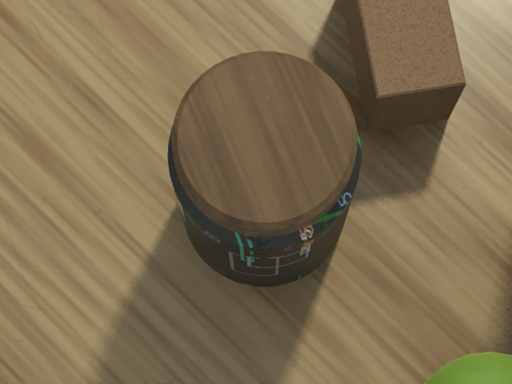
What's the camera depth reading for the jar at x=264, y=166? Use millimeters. About 396 mm
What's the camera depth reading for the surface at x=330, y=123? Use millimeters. About 400 mm
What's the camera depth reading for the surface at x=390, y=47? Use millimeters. About 468 mm
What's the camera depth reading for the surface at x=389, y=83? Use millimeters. About 465 mm
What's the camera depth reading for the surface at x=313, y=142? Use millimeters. About 398 mm
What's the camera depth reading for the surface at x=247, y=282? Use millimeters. About 482 mm
